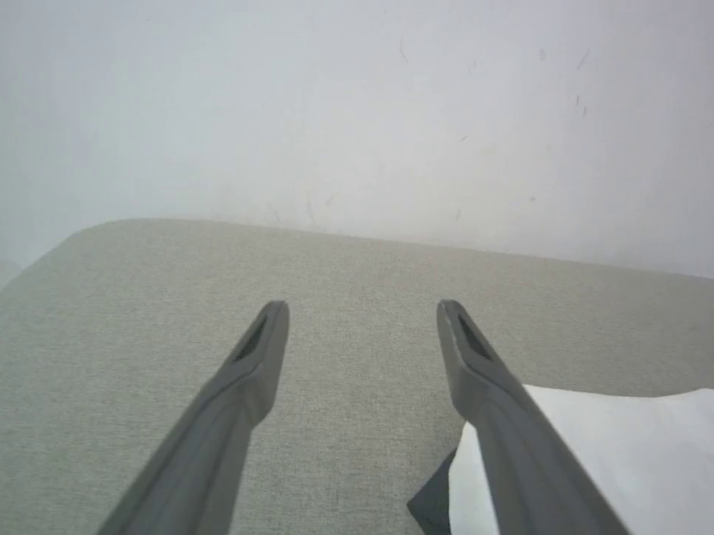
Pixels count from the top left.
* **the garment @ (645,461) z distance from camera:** 24.6 cm
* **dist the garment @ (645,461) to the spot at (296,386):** 25.7 cm
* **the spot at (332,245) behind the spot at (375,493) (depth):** 25.0 cm
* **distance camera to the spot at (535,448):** 6.0 cm
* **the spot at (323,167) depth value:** 59.8 cm
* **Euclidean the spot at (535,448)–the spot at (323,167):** 57.8 cm
